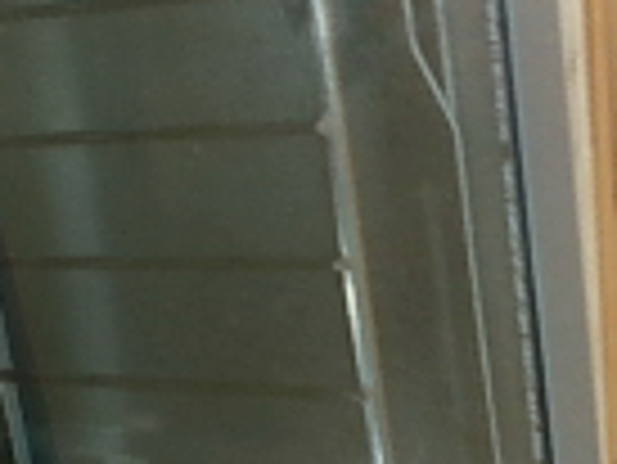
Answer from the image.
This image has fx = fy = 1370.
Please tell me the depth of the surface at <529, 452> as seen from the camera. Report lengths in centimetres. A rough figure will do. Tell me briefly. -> The distance from the camera to the surface at <529, 452> is 22 centimetres.
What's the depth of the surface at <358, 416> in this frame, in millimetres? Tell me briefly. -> The surface at <358, 416> sits 189 millimetres from the camera.
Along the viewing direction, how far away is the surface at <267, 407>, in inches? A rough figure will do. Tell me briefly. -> In this image, the depth of the surface at <267, 407> is roughly 8 inches.
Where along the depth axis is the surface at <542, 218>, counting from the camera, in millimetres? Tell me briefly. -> The surface at <542, 218> lies at roughly 223 millimetres from the camera.
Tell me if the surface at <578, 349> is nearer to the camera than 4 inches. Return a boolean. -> false
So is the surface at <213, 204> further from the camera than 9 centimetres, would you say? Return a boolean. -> true
